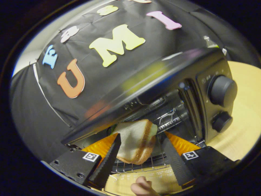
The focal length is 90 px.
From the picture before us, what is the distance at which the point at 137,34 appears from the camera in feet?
1.463

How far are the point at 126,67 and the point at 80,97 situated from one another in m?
0.427

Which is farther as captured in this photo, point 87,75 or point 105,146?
point 87,75

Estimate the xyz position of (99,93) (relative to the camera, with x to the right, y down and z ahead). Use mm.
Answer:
(-212, -34, 587)

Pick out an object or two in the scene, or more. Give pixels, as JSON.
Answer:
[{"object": "rack", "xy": [160, 155]}]

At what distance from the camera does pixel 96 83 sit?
57.3 centimetres

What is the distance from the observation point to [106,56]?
52.5 cm

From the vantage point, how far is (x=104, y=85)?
56.9 centimetres

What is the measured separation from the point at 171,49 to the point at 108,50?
407 millimetres

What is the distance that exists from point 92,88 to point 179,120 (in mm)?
570

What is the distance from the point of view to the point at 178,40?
39.5 centimetres

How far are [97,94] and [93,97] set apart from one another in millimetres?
42

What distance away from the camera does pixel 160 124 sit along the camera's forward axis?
0.281 meters

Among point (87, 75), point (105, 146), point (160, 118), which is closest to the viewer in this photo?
point (105, 146)

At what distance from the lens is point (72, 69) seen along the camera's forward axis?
1.902 feet

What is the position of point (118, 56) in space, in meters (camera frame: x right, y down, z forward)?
(-0.088, -0.308, 0.510)

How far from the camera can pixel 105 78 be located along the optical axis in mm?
557

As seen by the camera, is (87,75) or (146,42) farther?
(87,75)
